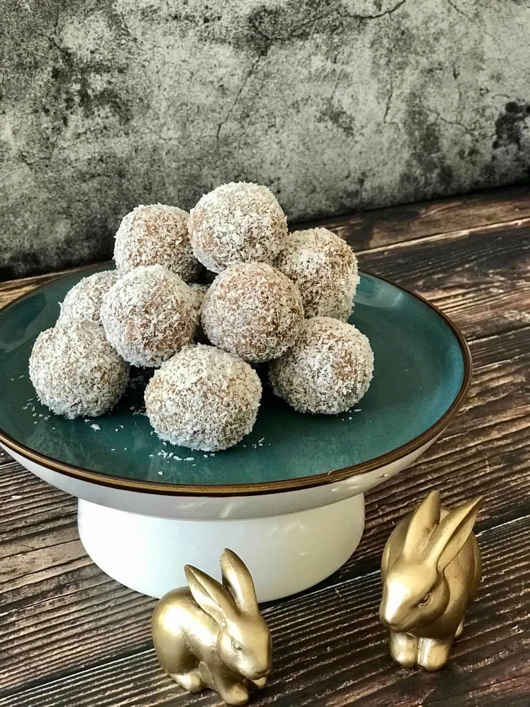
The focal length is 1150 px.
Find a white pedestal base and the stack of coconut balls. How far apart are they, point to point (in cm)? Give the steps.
White pedestal base: pixel (205, 542), depth ~ 40.7 cm
Stack of coconut balls: pixel (222, 314), depth ~ 39.9 cm
Offset in the image plane ~ 8.0 cm
Depth offset = 40.7 - 39.9 = 0.8 cm
Distance = sqrt(offset in the image plane**2 + depth offset**2) = sqrt(8.0**2 + 0.8**2) = 8.0 cm
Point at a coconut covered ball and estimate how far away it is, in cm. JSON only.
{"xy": [203, 398], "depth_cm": 38.2}
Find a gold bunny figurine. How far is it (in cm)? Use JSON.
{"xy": [429, 580], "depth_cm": 36.3}
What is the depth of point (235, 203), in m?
0.413
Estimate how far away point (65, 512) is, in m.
0.466
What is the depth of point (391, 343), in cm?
46.2
